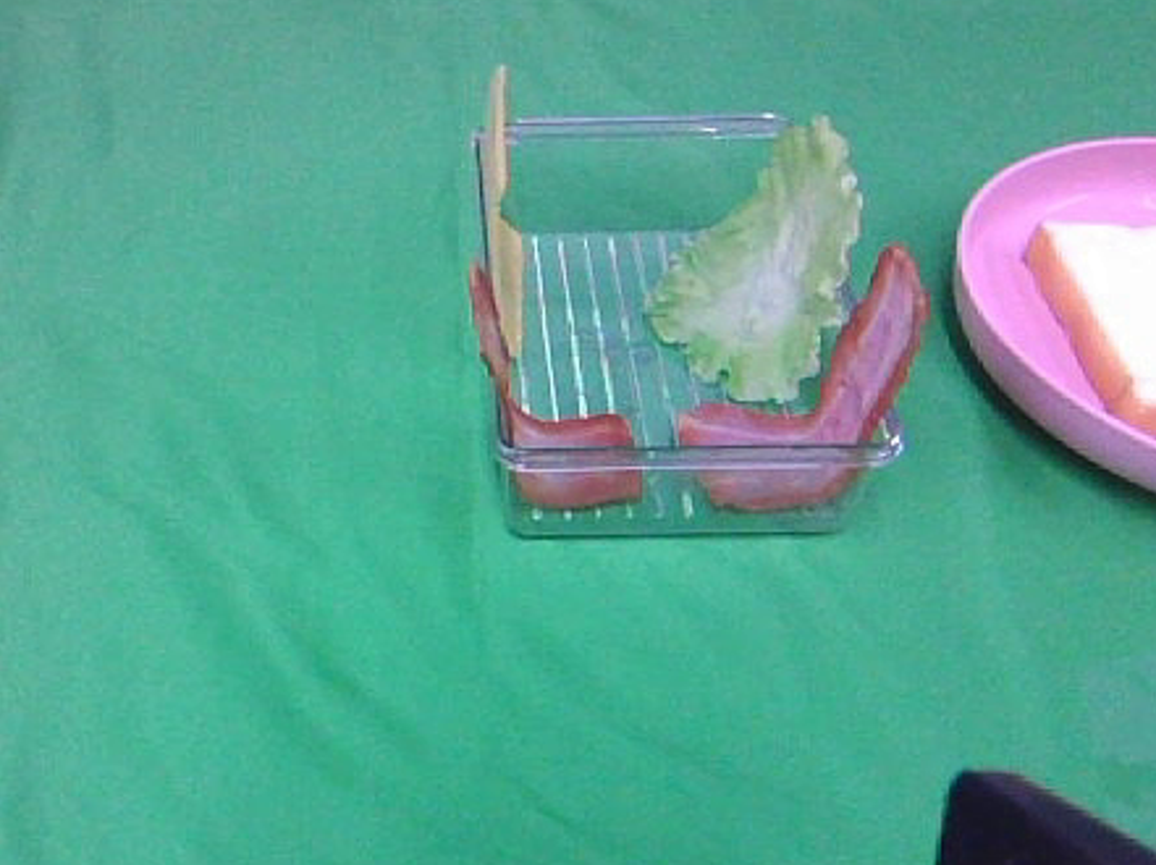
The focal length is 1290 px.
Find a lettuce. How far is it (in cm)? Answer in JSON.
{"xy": [751, 292], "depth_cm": 52.3}
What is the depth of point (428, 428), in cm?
49.6
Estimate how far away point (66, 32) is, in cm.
67.5
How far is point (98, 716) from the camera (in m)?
0.414
